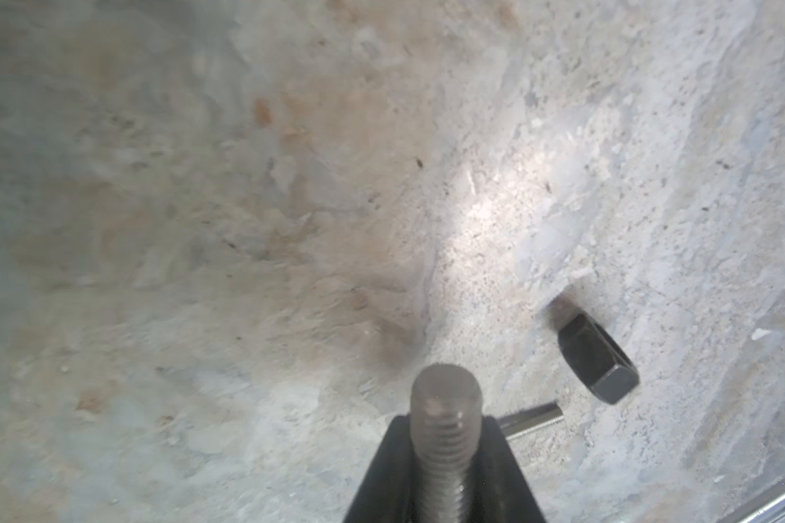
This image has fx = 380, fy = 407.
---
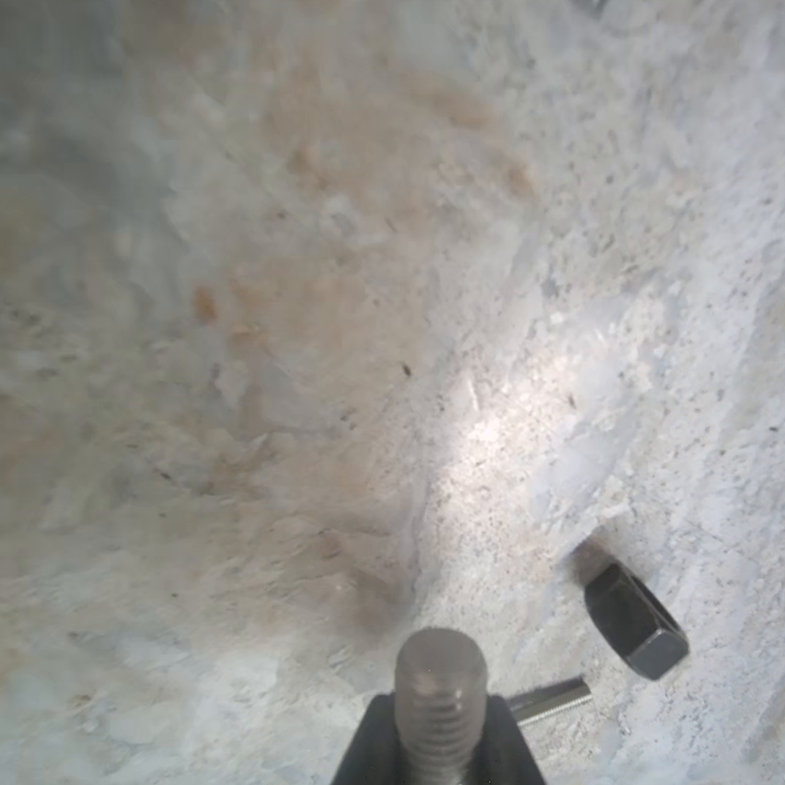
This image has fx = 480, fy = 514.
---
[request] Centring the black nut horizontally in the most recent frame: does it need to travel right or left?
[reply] left
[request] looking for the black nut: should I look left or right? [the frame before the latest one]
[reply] right
